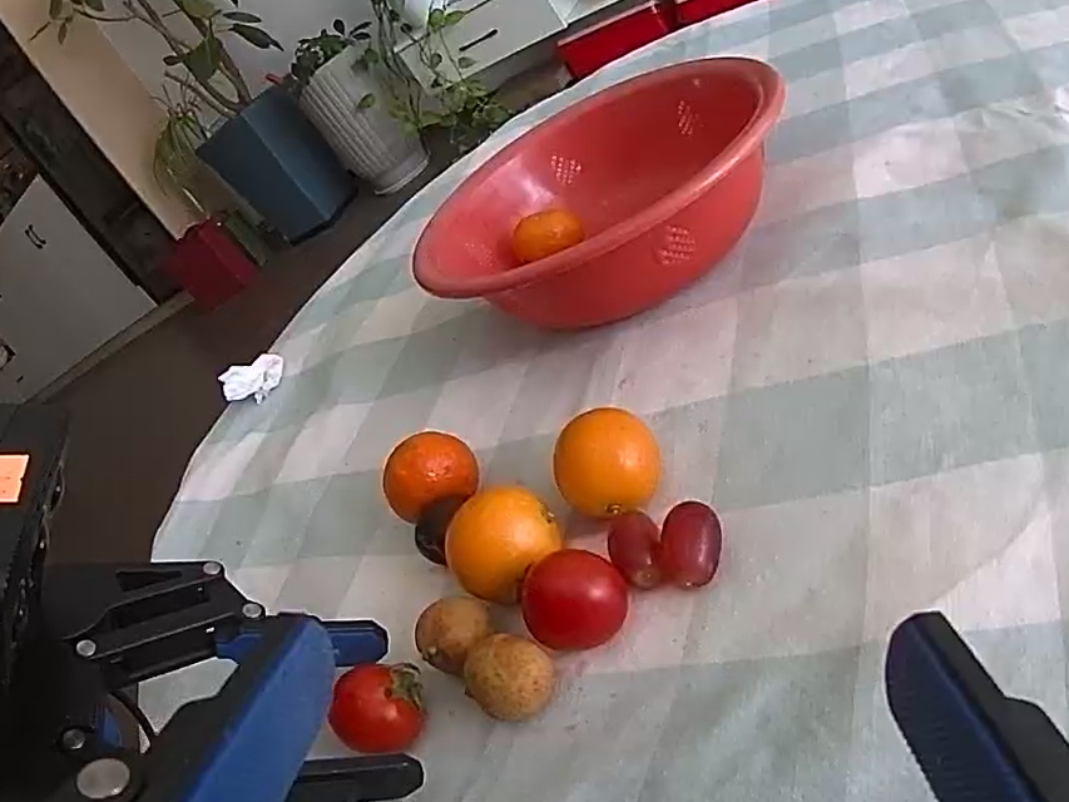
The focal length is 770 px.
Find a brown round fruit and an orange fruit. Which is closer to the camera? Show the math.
Brown round fruit: pixel (509, 676), depth ~ 21.5 cm
Orange fruit: pixel (605, 454), depth ~ 25.1 cm
Compare the depths: 21.5 < 25.1
Answer: brown round fruit
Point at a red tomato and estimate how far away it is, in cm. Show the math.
Position in the image: (572, 595)
Edges: (520, 599), (628, 599)
Size in the image = 628 - 520 = 108 px
True size ~ 3.3 cm
Distance = focal length * true size / size in the image = 770 * 3.3 / 108 = 23.5 cm
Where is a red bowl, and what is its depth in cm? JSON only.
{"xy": [654, 161], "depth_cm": 42.0}
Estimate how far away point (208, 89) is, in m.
2.359
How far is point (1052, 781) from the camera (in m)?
0.067
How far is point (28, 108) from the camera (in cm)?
249.7
